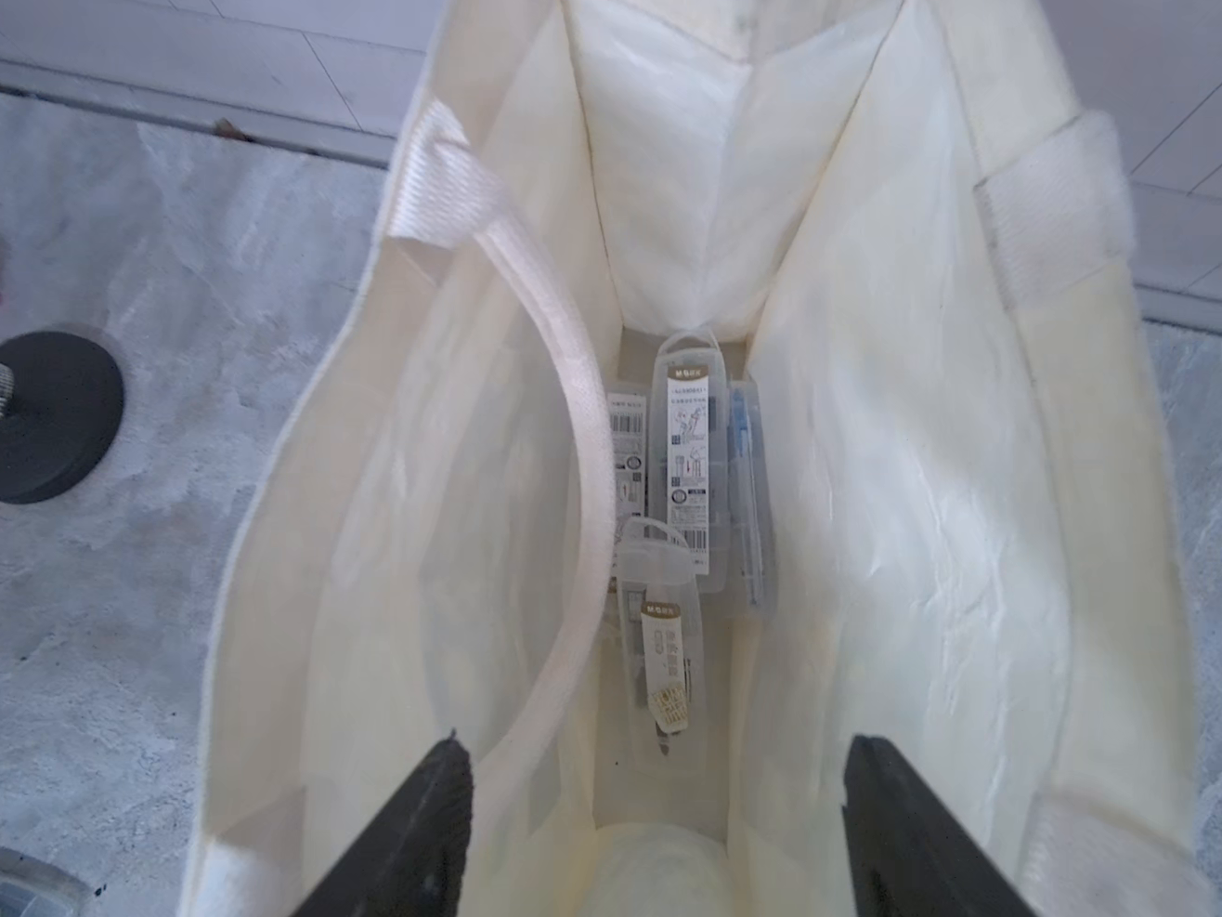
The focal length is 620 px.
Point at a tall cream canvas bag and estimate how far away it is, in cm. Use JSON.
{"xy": [795, 153], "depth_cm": 22.9}
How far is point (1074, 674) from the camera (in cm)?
14.2
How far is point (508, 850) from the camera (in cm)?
23.6
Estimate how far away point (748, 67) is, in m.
0.178
